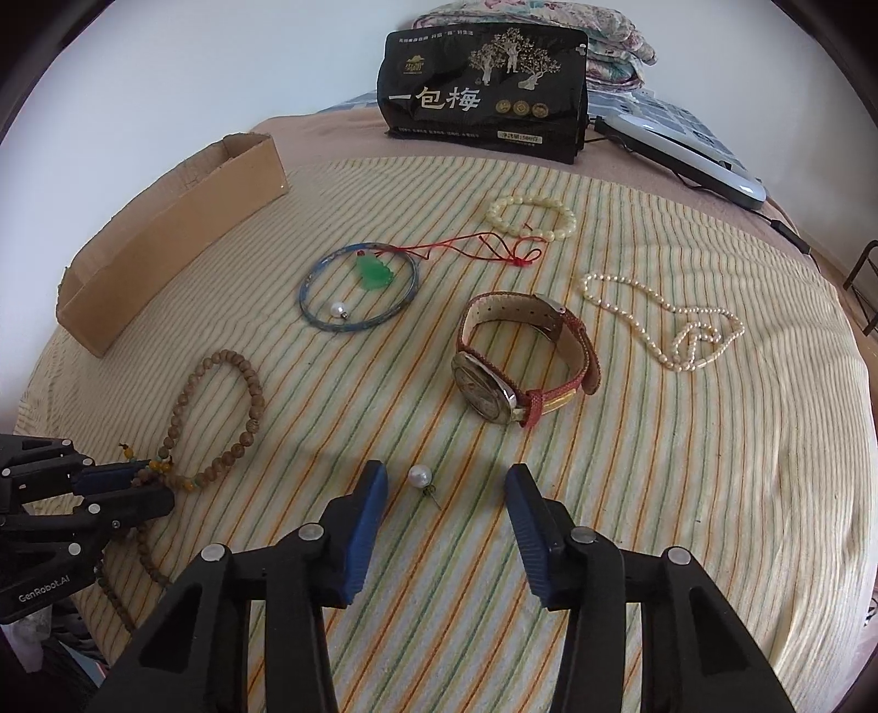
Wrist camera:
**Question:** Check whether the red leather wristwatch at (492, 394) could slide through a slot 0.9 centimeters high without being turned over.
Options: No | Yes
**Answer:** No

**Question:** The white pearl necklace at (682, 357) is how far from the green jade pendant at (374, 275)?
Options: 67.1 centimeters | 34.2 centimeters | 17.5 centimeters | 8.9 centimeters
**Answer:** 17.5 centimeters

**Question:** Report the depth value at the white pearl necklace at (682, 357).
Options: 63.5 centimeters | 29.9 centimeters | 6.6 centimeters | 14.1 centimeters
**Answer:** 14.1 centimeters

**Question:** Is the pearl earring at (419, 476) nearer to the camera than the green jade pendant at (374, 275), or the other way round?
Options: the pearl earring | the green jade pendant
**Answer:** the pearl earring

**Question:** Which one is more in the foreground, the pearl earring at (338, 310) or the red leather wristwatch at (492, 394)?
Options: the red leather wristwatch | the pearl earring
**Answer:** the red leather wristwatch

